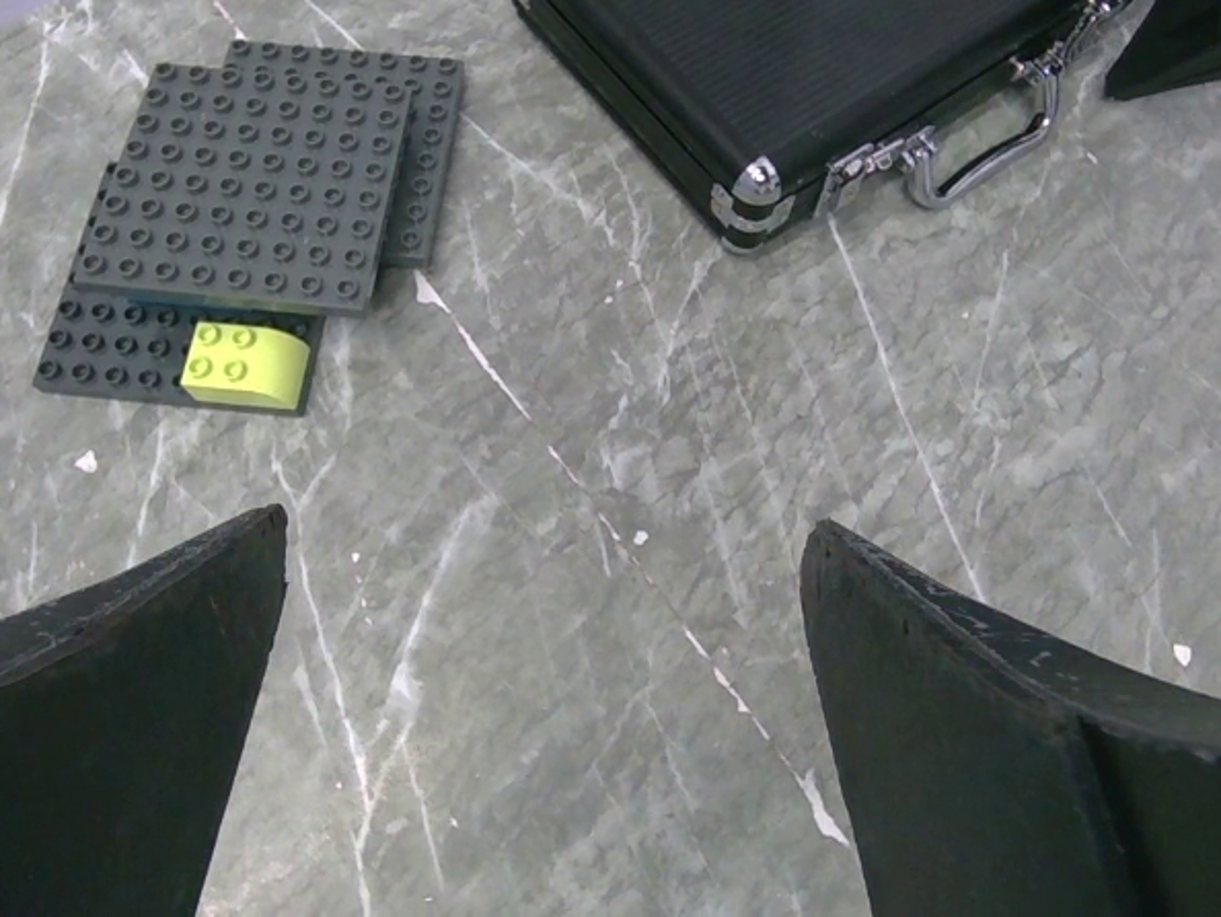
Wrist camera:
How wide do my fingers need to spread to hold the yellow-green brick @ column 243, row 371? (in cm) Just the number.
3.4
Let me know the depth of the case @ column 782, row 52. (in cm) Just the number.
41.9
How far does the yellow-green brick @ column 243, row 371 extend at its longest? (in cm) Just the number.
5.2
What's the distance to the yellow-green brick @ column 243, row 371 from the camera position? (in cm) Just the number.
39.3
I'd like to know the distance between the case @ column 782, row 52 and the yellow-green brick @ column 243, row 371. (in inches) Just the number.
11.4
